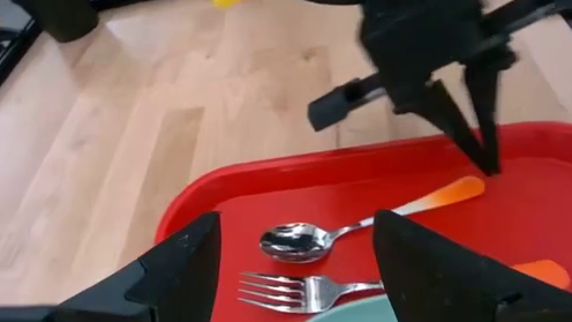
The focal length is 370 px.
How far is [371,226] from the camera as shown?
0.936 feet

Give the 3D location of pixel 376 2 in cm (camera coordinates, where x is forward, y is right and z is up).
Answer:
(21.0, 5.0, 8.7)

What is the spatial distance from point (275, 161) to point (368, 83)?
0.102 metres

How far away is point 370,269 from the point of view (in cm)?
26.5

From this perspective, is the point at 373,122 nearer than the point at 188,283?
No

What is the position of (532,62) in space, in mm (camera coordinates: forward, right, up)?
(363, 230, 92)

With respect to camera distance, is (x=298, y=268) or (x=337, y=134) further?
(x=337, y=134)

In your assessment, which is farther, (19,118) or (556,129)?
(19,118)

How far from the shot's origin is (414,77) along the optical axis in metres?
0.184

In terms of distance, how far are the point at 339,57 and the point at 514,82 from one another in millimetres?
170

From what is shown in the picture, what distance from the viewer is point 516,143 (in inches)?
11.55

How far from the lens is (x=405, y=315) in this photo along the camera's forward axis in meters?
0.088

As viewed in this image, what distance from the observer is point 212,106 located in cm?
40.9

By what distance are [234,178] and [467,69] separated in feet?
0.619

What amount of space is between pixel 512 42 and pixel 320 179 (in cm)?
24.9

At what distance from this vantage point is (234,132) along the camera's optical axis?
37.8 centimetres

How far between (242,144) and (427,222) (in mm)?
180

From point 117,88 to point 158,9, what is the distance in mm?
183

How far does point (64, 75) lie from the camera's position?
0.514 m

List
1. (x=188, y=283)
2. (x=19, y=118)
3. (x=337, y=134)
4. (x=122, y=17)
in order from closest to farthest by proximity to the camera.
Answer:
(x=188, y=283)
(x=337, y=134)
(x=19, y=118)
(x=122, y=17)

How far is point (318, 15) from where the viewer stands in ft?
1.577

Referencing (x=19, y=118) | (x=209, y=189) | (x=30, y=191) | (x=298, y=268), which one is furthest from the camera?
(x=19, y=118)

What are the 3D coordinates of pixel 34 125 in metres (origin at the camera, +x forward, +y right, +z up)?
(0.454, -0.320, 0.046)
